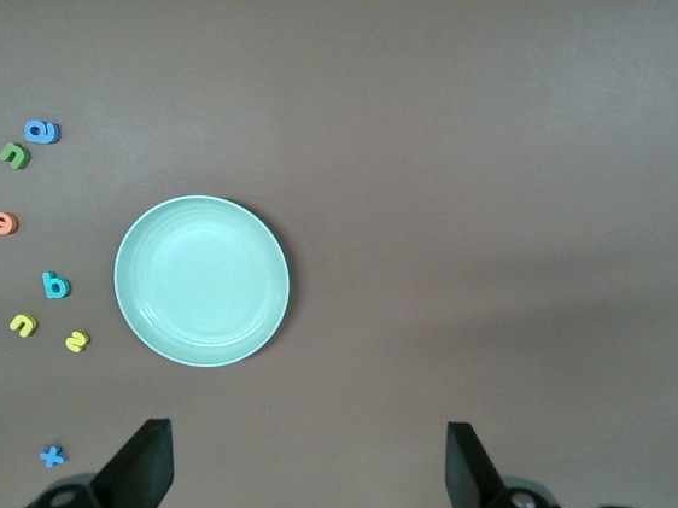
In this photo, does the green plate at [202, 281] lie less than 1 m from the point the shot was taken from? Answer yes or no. Yes.
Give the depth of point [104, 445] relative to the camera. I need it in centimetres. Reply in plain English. Seen from the camera, point [104, 445] lies at a depth of 59.1 cm.
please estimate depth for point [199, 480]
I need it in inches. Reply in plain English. The range from the camera to point [199, 480] is 23.5 in.
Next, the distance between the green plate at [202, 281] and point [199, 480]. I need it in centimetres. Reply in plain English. Taking depth into account, the green plate at [202, 281] and point [199, 480] are 26.6 cm apart.
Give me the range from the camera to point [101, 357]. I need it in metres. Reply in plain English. The estimated depth of point [101, 357] from the camera is 0.571 m.
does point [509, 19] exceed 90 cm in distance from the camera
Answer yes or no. No.
